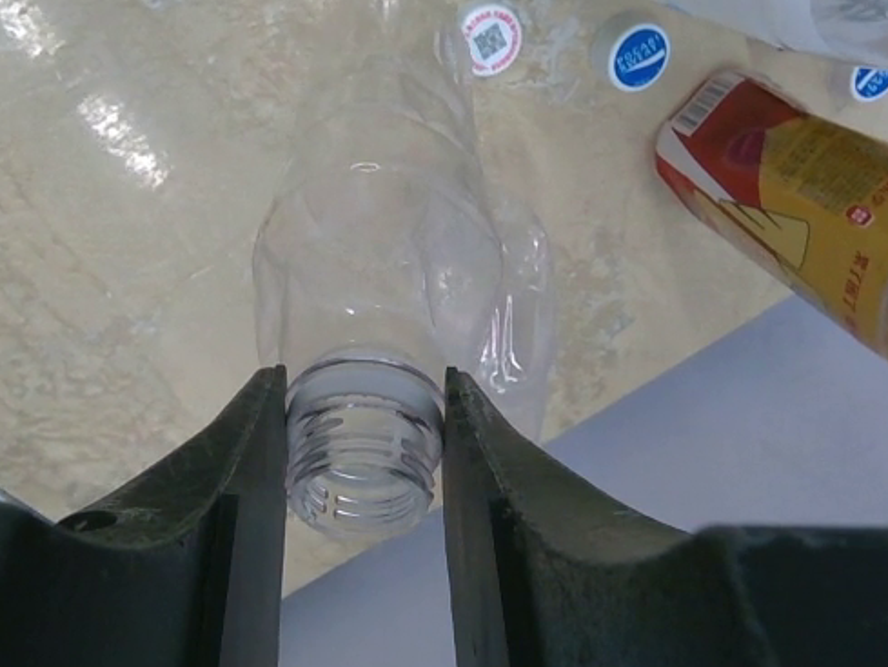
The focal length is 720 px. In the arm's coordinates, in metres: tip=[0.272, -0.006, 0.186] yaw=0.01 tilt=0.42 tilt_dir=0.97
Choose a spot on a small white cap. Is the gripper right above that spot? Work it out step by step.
Small white cap: at (491, 24)
Spot straight below the gripper: (367, 384)
Offset right in the image ≈ 0.091 m
Offset up in the image ≈ 0.040 m
Image right, in the arm's axes = (cos(yaw), sin(yaw)) = (cos(0.01), sin(0.01)) = (1.000, 0.010)
Image up, in the arm's axes = (-sin(yaw), cos(yaw)) = (-0.010, 1.000)
Move = offset right × image right + offset up × image up = 0.091 × (1.000, 0.010) + 0.040 × (-0.010, 1.000) = (0.091, 0.041) m
Goal = tip + move = (0.272, -0.006) + (0.091, 0.041) = (0.363, 0.035) m
Distance to move = √(0.091² + 0.041²) = 0.100 m
Lined up (within 0.02 m)? 0.100 ≥ 0.02, so no
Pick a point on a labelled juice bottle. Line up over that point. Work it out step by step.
Labelled juice bottle: at (828, 206)
Spot straight below the gripper: (367, 384)
Offset right in the image ≈ 0.187 m
Offset up in the image ≈ -0.009 m (measured in the arm's xy plane; from this camera angle, the point appears above the landing spot)
Image right, in the arm's axes = (cos(yaw), sin(yaw)) = (cos(0.01), sin(0.01)) = (1.000, 0.010)
Image up, in the arm's axes = (-sin(yaw), cos(yaw)) = (-0.010, 1.000)
Move = offset right × image right + offset up × image up = 0.187 × (1.000, 0.010) + (-0.009) × (-0.010, 1.000) = (0.187, -0.007) m
Goal = tip + move = (0.272, -0.006) + (0.187, -0.007) = (0.459, -0.013) m
Distance to move = √(0.187² + (-0.007)²) = 0.187 m
Lined up to begin with (within 0.02 m)? 0.187 ≥ 0.02, so no
